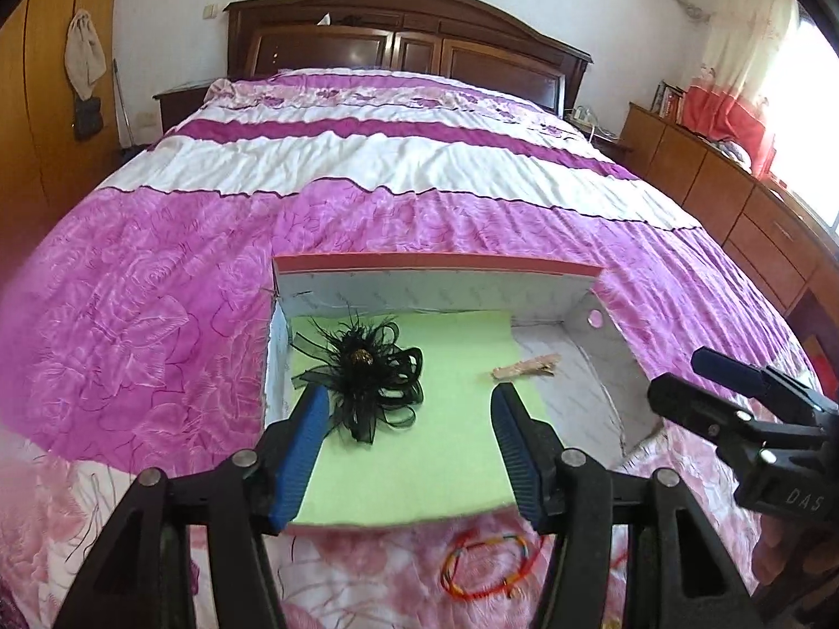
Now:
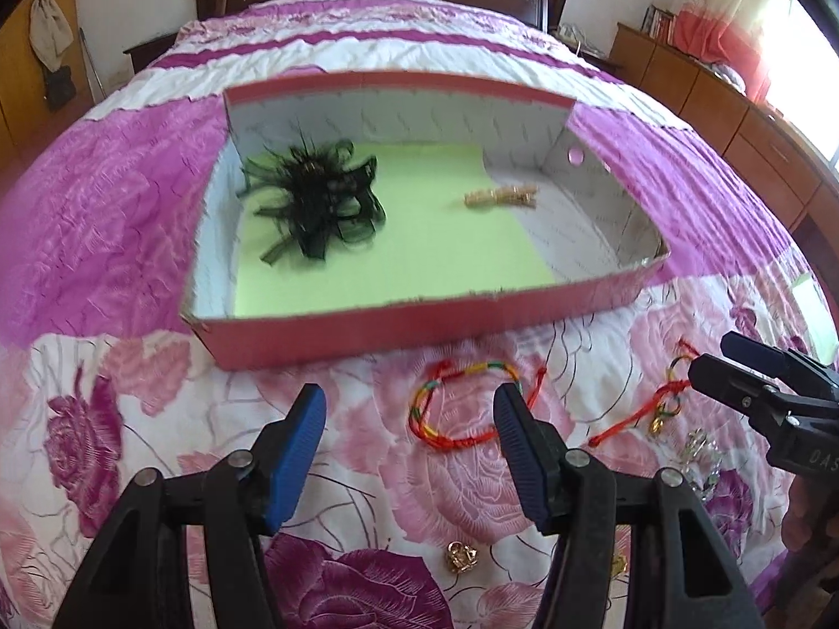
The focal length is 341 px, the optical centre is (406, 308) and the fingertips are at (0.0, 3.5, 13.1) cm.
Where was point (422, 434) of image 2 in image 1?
[451, 590]
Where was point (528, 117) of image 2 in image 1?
[557, 286]
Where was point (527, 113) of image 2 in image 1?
[557, 282]
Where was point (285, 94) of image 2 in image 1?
[335, 270]
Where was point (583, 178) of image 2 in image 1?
[600, 342]
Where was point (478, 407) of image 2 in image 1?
[492, 566]
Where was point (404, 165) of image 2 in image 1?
[440, 334]
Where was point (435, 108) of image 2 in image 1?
[474, 283]
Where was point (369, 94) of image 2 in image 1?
[415, 272]
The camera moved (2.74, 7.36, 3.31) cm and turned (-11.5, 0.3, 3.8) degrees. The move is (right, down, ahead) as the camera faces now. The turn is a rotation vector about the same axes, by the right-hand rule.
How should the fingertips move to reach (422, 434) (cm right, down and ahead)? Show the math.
Match in image 1: (451, 590)
Lens distortion: too large to triangulate
Estimated depth ≈ 14.8 cm
Right of the camera ≈ 0.8 cm
Down from the camera ≈ 5.8 cm
From the fingertips = (right, down, depth) − fingertips = (0.8, 5.8, 14.8) − (0.0, 3.5, 13.1) = (0.8, 2.3, 1.7) cm
Between the fingers? no
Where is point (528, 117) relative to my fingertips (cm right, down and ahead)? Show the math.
Match in image 1: (557, 286)
Lens distortion: too large to triangulate
Estimated depth ≈ 23.4 cm
Right of the camera ≈ 10.0 cm
Down from the camera ≈ -15.6 cm
From the fingertips = (right, down, depth) − fingertips = (10.0, -15.6, 23.4) − (0.0, 3.5, 13.1) = (10.0, -19.1, 10.3) cm
Between the fingers? no
